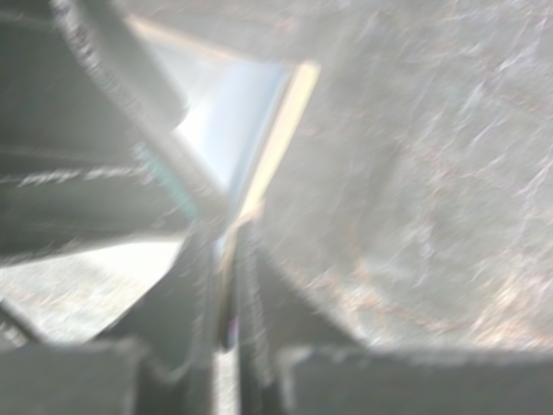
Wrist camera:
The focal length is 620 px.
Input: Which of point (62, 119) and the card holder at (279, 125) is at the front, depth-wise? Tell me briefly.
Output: Pretty sure it's point (62, 119).
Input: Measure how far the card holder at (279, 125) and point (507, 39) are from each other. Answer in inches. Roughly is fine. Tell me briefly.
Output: About 4 in, straight-line.
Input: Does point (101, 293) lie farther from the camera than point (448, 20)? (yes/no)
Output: Yes.
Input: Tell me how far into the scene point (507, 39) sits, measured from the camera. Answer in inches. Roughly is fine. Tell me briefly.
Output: Roughly 9 in.
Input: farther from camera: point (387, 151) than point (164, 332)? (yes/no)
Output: Yes.
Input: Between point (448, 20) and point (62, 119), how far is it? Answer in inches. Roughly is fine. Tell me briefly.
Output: 6 in or so.
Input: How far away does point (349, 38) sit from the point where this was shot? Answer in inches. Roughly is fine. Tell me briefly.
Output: Estimated at 9 in.
